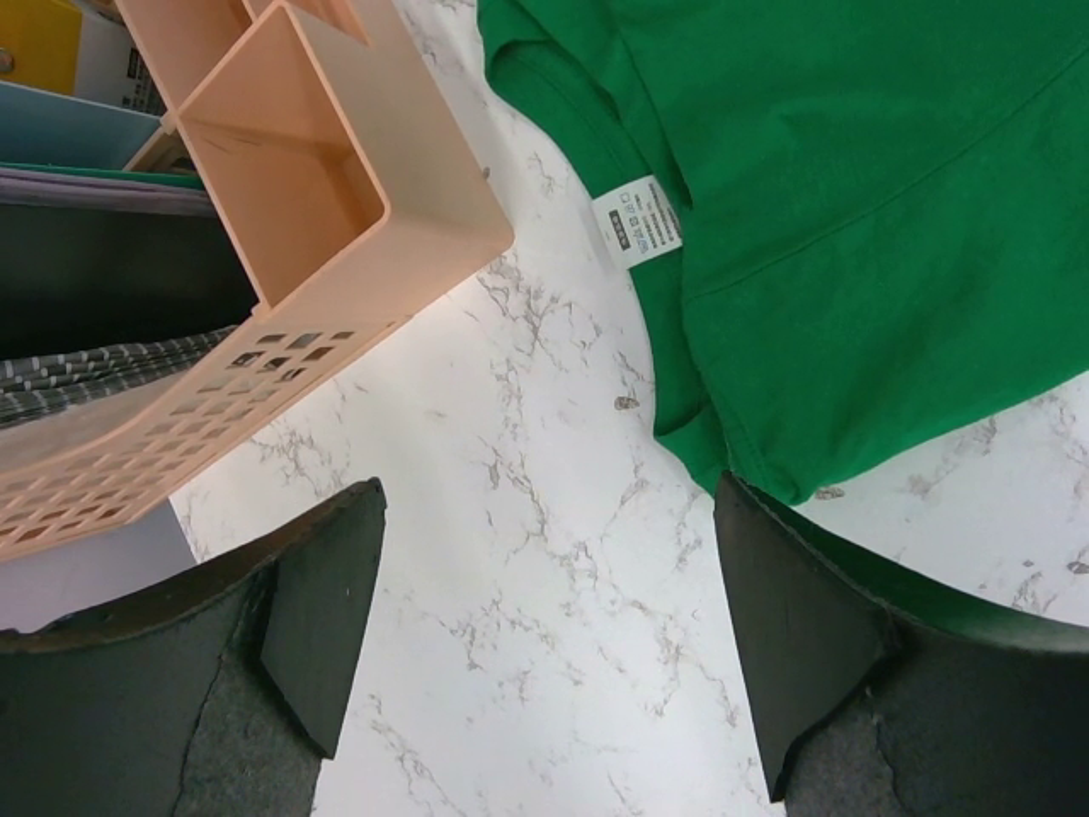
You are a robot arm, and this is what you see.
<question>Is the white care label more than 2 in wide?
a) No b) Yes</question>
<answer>a) No</answer>
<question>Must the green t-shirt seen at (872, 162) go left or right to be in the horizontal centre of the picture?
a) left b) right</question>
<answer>a) left</answer>
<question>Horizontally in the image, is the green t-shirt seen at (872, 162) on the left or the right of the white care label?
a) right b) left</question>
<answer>a) right</answer>
